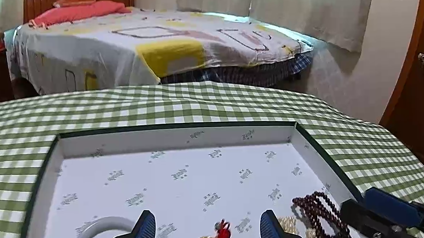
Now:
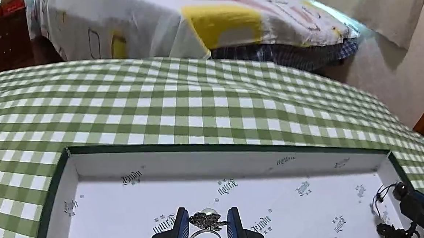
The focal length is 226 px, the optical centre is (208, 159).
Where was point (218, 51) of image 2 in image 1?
[168, 78]
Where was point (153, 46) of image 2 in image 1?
[117, 79]
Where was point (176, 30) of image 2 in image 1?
[132, 64]
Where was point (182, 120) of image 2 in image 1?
[132, 122]
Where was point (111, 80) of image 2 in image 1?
[85, 103]
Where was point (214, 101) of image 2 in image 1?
[154, 109]
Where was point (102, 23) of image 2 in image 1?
[75, 63]
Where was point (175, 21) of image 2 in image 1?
[130, 57]
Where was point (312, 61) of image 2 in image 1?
[266, 79]
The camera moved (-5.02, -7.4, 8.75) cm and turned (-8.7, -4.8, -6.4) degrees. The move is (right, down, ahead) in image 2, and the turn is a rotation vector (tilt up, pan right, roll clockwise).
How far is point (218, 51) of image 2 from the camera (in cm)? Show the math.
In image 1: (168, 78)
Lens distortion: too large to triangulate
Depth ≈ 41.2 cm
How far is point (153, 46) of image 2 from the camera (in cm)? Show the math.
In image 1: (117, 79)
Lens distortion: too large to triangulate
Depth ≈ 39.2 cm
